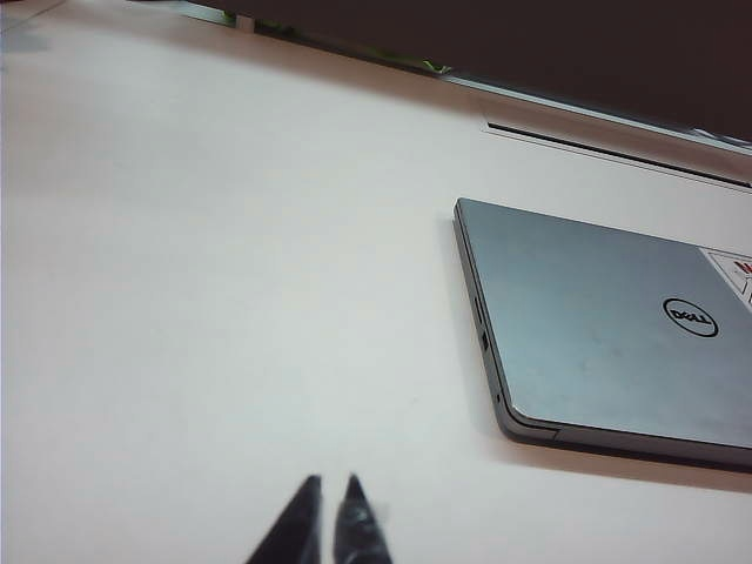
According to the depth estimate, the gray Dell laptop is 34.1 centimeters from the camera.
